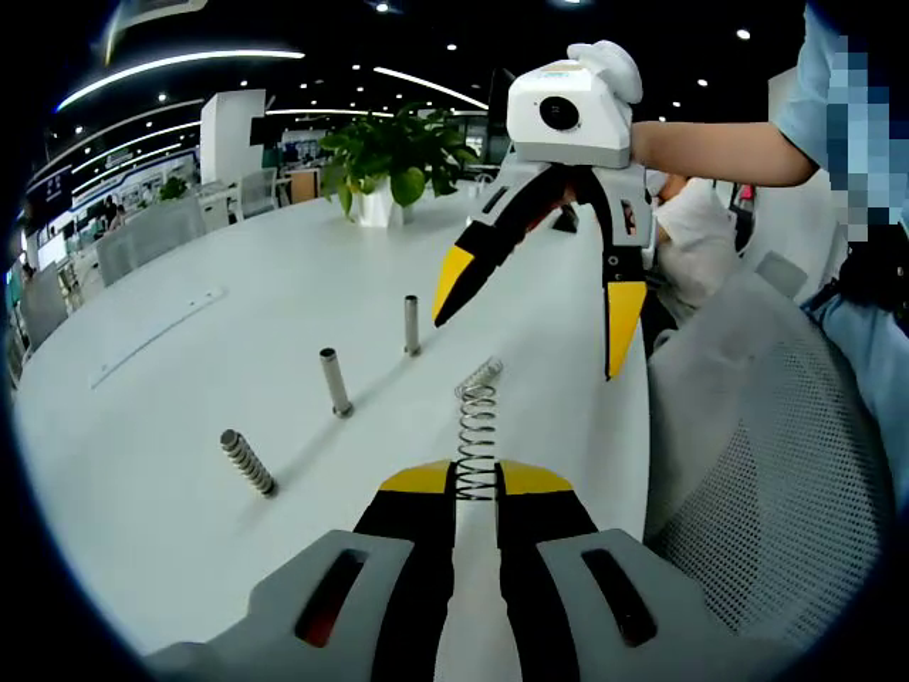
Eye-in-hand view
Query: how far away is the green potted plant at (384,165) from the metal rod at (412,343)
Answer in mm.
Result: 439mm.
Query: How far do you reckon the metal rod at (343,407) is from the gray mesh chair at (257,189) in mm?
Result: 3384mm.
